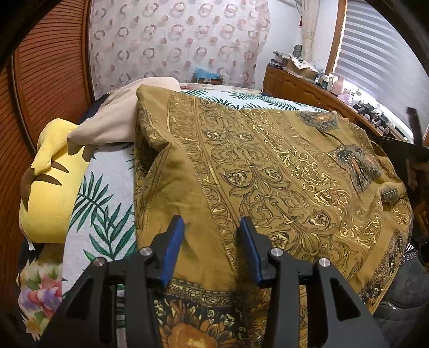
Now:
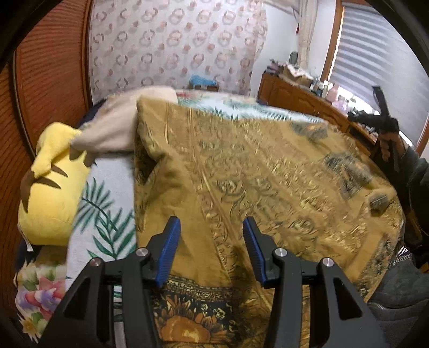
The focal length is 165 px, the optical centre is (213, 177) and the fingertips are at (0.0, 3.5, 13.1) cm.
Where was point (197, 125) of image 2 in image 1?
[201, 114]
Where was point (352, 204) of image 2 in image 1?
[364, 198]
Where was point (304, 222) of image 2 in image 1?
[320, 217]
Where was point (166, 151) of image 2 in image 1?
[168, 140]
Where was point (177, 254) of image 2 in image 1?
[181, 255]
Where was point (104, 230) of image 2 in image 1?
[101, 227]
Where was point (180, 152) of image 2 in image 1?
[183, 142]
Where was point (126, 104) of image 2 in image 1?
[126, 95]
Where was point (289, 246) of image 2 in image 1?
[305, 243]
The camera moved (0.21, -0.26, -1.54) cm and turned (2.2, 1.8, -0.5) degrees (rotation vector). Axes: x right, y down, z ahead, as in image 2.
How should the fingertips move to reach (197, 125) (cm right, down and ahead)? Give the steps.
Same point in image 1: (201, 114)
Lens distortion: small
Corrected for the turn = (201, 114) rotated by (-2.2, -1.8, 0.5) degrees = (196, 121)
Shift in y = 121 - 125 = -4 px, too small to triangulate
Depth ≈ 23.3 cm
Right of the camera ≈ -2.4 cm
Down from the camera ≈ -7.7 cm
From the fingertips = (right, down, depth) - fingertips = (-2.4, -7.7, 23.3) - (0.0, 3.5, 13.1) = (-2.4, -11.2, 10.2) cm
Between the fingers? no
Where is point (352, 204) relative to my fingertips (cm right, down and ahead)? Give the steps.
Same point in image 1: (364, 198)
Lens distortion: too large to triangulate
Depth ≈ 18.9 cm
Right of the camera ≈ 22.0 cm
Down from the camera ≈ 4.2 cm
From the fingertips = (right, down, depth) - fingertips = (22.0, 4.2, 18.9) - (0.0, 3.5, 13.1) = (22.0, 0.7, 5.8) cm
Between the fingers? no
